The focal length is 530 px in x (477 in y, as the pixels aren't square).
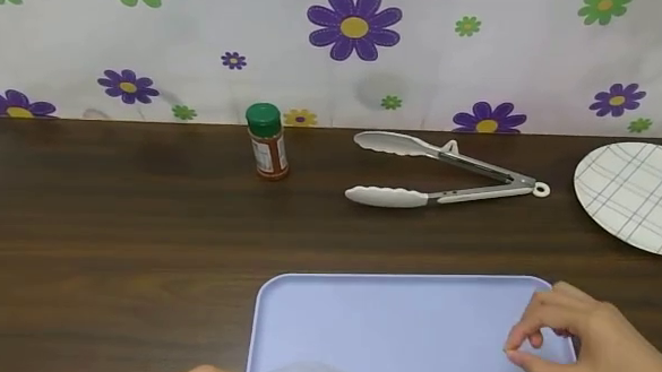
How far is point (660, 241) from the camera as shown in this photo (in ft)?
1.84

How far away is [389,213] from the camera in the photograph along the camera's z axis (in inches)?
23.83

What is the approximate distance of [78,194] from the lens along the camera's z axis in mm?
643

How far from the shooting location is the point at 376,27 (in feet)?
1.89

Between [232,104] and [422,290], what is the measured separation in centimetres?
35.6

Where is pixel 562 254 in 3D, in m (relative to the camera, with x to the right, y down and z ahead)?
(0.258, 0.083, 0.557)

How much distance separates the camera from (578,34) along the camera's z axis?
0.57 meters

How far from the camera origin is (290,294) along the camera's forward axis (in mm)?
502

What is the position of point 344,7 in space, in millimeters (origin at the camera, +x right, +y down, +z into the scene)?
(16, -196, 559)

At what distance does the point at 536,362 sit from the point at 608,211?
1.128ft

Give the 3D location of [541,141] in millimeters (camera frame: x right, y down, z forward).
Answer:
(278, -65, 681)

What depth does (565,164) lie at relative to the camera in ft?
2.13

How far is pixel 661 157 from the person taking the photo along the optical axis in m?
0.66

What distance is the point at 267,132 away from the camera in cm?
59.3
